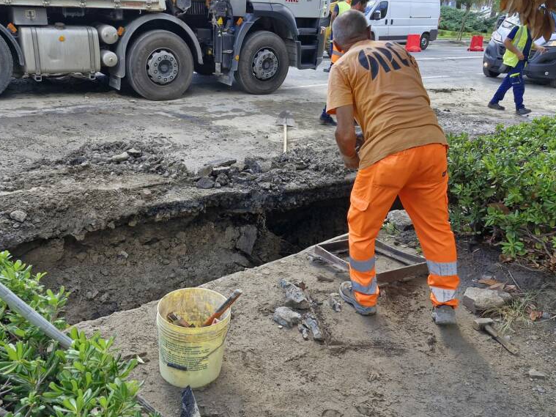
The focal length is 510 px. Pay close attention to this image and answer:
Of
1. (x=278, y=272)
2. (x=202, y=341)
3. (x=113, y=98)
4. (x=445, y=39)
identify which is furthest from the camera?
(x=445, y=39)

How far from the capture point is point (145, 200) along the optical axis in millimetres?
4598

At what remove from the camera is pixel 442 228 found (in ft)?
10.8

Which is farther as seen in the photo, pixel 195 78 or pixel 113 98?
pixel 195 78

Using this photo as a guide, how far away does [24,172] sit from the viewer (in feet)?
15.6

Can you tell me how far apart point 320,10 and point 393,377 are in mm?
8179

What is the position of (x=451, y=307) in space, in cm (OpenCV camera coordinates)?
(113, 64, 337)

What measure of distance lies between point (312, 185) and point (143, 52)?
4.39m

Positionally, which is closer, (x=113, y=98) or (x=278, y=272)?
(x=278, y=272)

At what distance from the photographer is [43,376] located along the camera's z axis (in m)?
1.68

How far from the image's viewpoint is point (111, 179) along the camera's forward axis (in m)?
4.87

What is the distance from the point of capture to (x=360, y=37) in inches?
135

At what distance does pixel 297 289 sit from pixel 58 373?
1.94m

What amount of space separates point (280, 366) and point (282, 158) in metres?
3.19

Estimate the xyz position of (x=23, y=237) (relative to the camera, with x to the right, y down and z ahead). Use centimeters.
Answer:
(-201, 23, 398)

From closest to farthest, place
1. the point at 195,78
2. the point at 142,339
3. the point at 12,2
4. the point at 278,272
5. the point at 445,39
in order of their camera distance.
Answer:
1. the point at 142,339
2. the point at 278,272
3. the point at 12,2
4. the point at 195,78
5. the point at 445,39

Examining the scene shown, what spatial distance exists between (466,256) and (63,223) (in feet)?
10.8

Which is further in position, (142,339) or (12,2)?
(12,2)

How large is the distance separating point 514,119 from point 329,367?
790 centimetres

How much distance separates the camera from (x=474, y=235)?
425 cm

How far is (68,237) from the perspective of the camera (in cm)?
428

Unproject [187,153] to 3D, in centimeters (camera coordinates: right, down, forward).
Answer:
(-103, -63, 581)

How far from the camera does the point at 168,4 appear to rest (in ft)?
27.6
